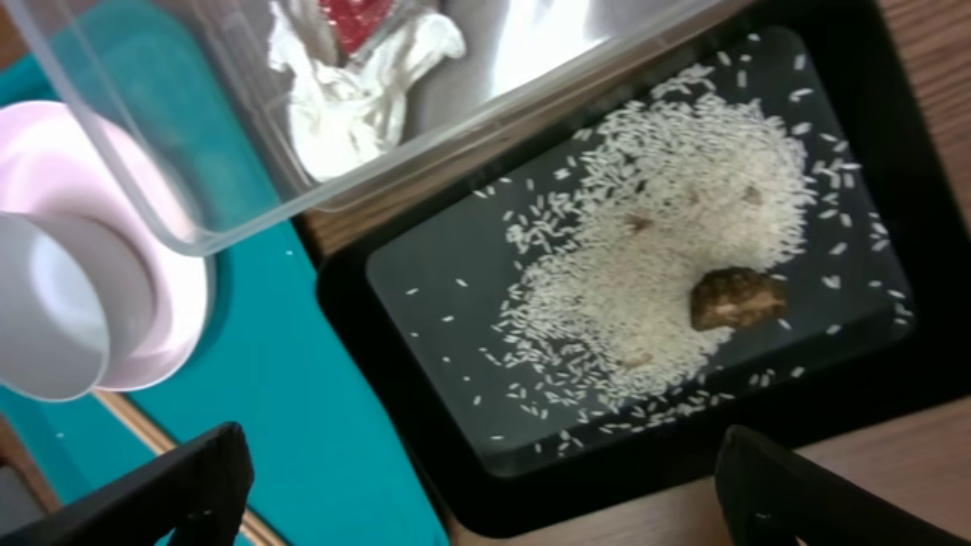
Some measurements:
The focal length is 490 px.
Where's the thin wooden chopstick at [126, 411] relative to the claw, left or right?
left
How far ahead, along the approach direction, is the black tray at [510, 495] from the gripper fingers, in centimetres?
roughly 14.9 cm
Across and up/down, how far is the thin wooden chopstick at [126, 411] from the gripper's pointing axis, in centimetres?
26.2 cm left / 17.2 cm down
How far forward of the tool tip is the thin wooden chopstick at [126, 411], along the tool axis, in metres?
roughly 0.209 m
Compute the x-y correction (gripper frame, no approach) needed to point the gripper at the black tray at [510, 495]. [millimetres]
17 mm right / 183 mm down
